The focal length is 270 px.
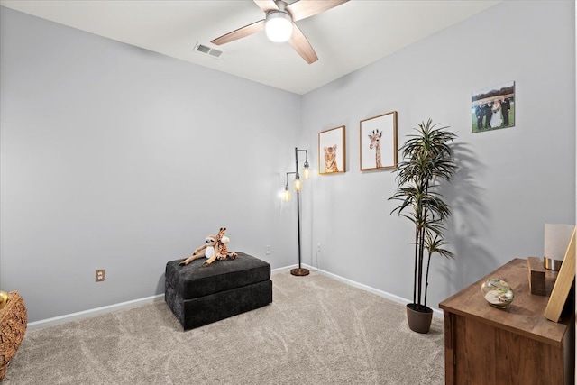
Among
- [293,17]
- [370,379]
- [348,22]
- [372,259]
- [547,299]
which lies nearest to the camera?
[547,299]

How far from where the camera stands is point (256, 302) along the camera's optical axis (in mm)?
2758

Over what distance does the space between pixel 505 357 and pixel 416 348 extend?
3.57 ft

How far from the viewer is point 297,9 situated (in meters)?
1.94

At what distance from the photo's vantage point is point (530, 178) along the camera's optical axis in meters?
2.06

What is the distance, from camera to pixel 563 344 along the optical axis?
0.97m

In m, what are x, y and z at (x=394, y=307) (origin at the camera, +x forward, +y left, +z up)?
(2.79, -1.09, -1.18)

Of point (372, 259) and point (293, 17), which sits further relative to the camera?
point (372, 259)

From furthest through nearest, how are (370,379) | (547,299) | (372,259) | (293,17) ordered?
(372,259), (293,17), (370,379), (547,299)

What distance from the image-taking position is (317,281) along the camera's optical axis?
355cm

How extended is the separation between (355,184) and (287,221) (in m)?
1.23

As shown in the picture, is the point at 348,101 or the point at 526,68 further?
the point at 348,101

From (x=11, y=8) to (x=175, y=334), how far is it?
308 cm

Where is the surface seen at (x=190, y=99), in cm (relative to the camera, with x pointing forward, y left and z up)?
(324, 117, 111)

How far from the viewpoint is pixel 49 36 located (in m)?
2.45

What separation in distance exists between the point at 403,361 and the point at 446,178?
1.51m

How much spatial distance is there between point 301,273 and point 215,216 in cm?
143

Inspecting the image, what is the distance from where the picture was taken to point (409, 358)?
1933 millimetres

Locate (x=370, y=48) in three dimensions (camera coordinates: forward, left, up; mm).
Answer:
(2889, -879, 1538)

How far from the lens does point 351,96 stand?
3.48 m

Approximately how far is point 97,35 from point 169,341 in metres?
2.93

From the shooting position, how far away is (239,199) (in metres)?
3.63

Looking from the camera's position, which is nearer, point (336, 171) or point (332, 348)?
point (332, 348)
